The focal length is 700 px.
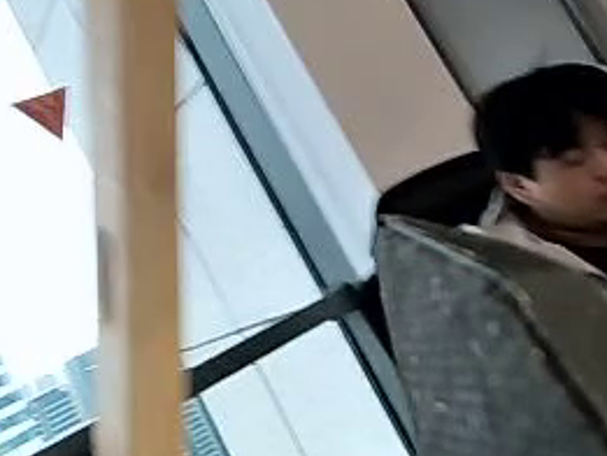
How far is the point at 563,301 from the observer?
2.92 inches

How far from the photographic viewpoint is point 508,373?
0.073 meters

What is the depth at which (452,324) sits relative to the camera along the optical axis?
3.26 inches

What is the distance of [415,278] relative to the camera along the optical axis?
92 mm
